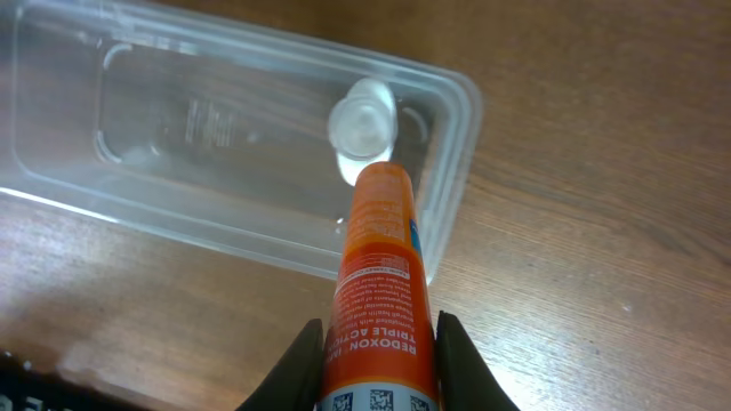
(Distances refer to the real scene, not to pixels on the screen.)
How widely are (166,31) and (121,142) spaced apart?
105 millimetres

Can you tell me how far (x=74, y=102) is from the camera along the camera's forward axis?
32.7 cm

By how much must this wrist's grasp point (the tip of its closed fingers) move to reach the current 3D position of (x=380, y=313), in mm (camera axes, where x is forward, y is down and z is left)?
(-9, -10, -5)

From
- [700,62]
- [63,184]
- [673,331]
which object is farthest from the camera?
[63,184]

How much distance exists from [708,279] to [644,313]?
5.6cm

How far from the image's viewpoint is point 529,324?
0.33 m

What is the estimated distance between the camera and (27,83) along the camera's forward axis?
0.33 meters

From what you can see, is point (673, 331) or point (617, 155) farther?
point (673, 331)

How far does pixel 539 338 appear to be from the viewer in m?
0.33

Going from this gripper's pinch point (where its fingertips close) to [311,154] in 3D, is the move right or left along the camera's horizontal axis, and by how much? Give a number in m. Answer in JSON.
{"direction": "left", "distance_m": 0.043}

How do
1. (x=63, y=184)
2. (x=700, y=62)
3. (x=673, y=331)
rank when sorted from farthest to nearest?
(x=63, y=184) → (x=673, y=331) → (x=700, y=62)

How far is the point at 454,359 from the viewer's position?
2.79 inches

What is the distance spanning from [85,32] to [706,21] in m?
0.49

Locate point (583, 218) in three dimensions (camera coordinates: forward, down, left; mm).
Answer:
(305, 12, -183)

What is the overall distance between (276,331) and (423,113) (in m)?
0.24

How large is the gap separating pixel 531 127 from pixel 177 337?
37.8cm

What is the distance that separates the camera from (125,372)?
0.38 meters

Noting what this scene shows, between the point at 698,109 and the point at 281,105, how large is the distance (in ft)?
1.07

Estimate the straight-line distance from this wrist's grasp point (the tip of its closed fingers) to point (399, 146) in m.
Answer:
0.23

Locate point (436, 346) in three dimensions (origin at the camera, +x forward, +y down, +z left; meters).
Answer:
(0.082, 0.031, -0.017)

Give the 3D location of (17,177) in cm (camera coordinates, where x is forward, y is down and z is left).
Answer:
(34.5, -2.5, 32.4)

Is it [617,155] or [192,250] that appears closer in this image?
[617,155]

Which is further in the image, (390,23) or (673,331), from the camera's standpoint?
(673,331)

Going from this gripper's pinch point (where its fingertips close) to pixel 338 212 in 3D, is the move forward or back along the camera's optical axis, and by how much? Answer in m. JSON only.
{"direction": "forward", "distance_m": 0.228}

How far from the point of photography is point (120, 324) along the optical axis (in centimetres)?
36.7

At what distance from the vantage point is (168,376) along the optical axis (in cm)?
37.2

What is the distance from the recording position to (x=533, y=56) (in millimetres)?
286
